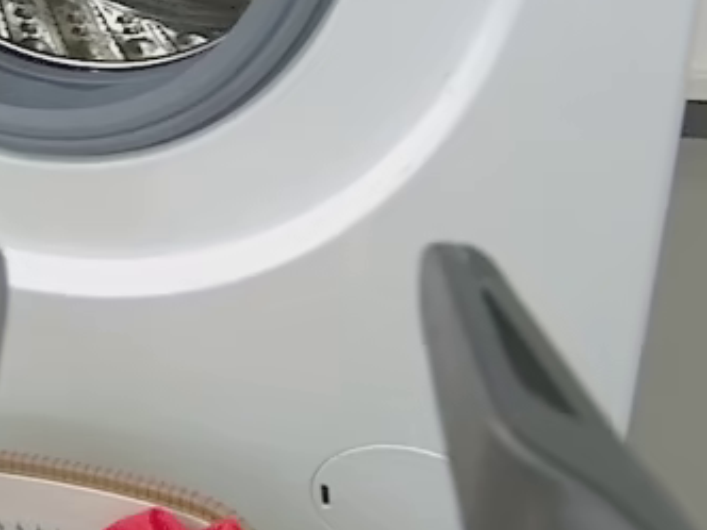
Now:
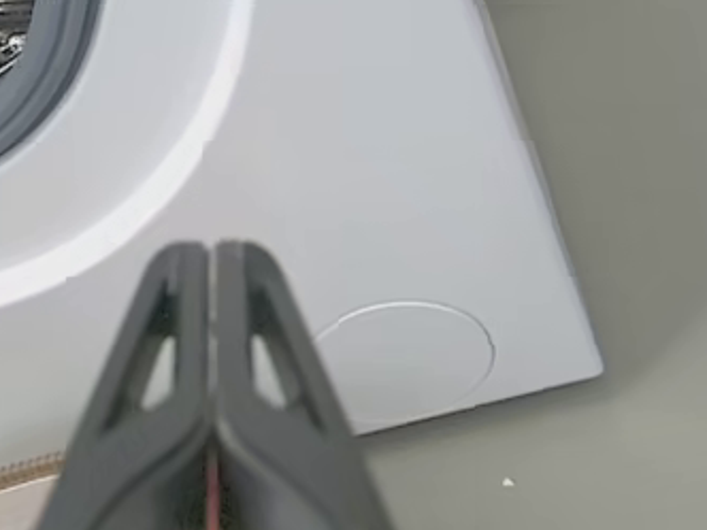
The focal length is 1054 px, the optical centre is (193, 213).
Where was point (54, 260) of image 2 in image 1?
[128, 271]
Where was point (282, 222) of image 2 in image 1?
[369, 331]
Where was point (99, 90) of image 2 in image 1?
[253, 130]
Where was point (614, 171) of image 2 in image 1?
[660, 392]
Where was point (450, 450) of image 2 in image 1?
out of view
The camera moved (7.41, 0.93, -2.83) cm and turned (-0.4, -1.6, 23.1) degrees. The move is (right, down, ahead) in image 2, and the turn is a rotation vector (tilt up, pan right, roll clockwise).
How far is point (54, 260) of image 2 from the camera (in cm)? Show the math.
In image 1: (128, 271)
Lens distortion: small
Without the rotation = (128, 271) rotated by (0.4, 1.6, -23.1) degrees = (183, 279)
Parallax in x = 183 - 54 = 129 px
Pixels from centre = 183 - 193 = -10 px
Depth = (focal length * move right - pixels from centre * move ahead) / parallax = (1054 * 7.41 - (-10) * (-2.83)) / 129 = (7810.14 - 28.3) / 129 = 7781.84 / 129 = 60.3 cm
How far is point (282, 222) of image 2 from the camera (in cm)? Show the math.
In image 1: (369, 331)
Lens distortion: small
Without the rotation = (369, 331) rotated by (0.4, 1.6, -23.1) degrees = (429, 240)
Parallax in x = 429 - 282 = 147 px
Pixels from centre = 429 - 193 = 236 px
Depth = (focal length * move right - pixels from centre * move ahead) / parallax = (1054 * 7.41 - 236 * (-2.83)) / 147 = (7810.14 - (-667.88)) / 147 = 8478.02 / 147 = 57.7 cm
